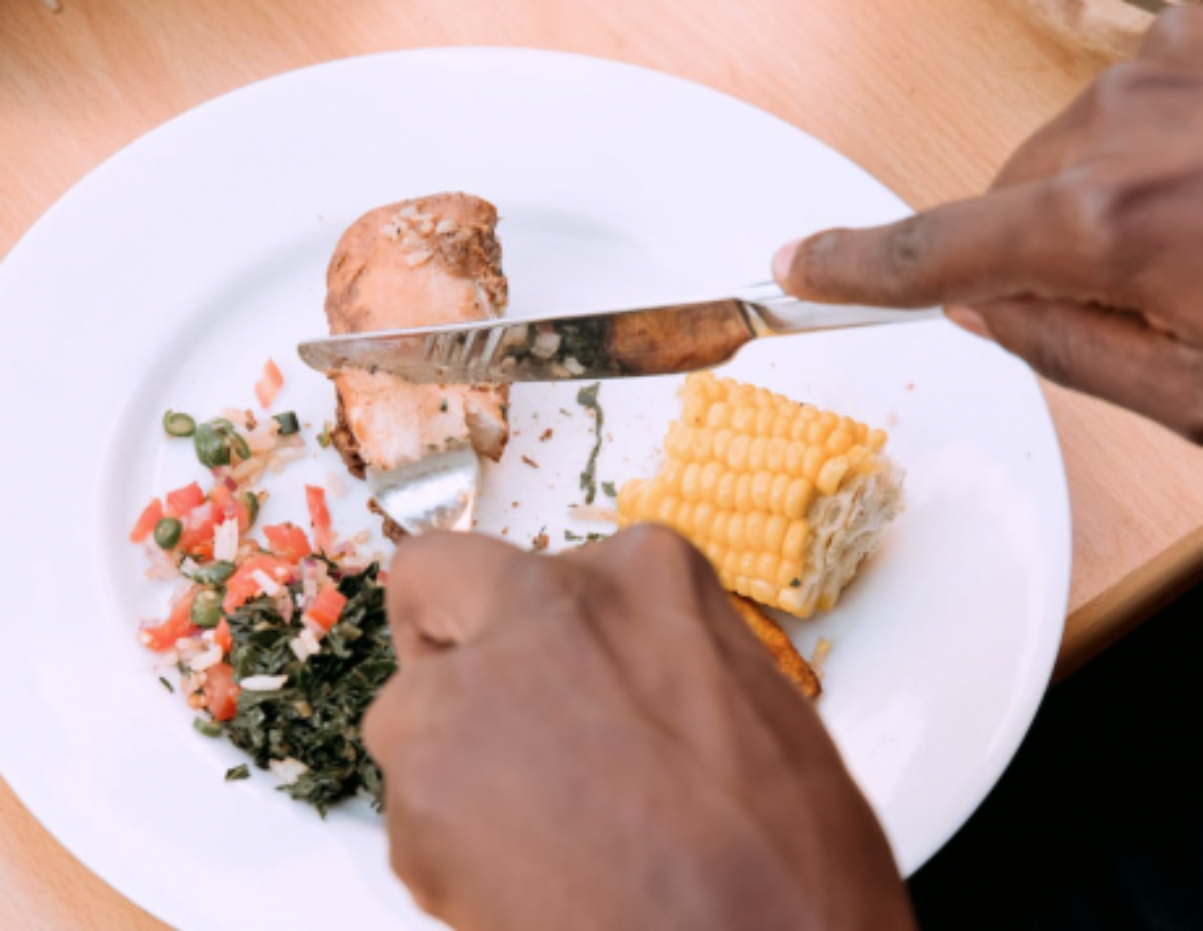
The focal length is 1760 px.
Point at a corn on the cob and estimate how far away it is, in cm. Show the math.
Location: (770, 492)
Edge pixels: (665, 448), (877, 537)
Apparent size = sqrt((877 - 665)^2 + (537 - 448)^2) = 230 px
Physical size ≈ 5.7 cm
Distance = focal length * physical size / apparent size = 1760 * 5.7 / 230 = 43.6 cm
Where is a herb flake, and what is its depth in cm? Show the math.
Location: (597, 432)
Edge pixels: (589, 503), (594, 383)
Apparent size = sqrt((594 - 589)^2 + (503 - 383)^2) = 120 px
Physical size ≈ 3.3 cm
Distance = focal length * physical size / apparent size = 1760 * 3.3 / 120 = 48.4 cm
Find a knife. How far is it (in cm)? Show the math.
Location: (592, 341)
Edge pixels: (309, 362), (937, 309)
Apparent size = sqrt((937 - 309)^2 + (362 - 309)^2) = 630 px
Physical size ≈ 15.7 cm
Distance = focal length * physical size / apparent size = 1760 * 15.7 / 630 = 43.9 cm
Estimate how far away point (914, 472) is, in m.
0.462
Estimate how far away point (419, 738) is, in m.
0.292
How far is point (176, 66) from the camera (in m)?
0.516
